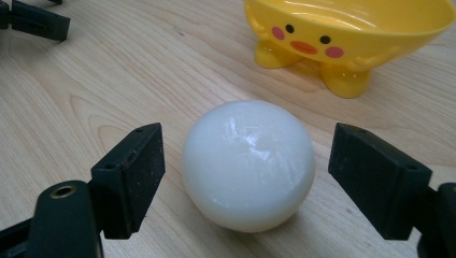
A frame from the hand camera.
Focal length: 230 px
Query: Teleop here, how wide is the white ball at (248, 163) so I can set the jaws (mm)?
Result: 60
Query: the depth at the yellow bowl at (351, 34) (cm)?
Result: 12.1
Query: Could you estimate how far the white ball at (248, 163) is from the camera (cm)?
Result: 10.4
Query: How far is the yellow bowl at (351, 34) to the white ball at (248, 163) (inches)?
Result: 3.4
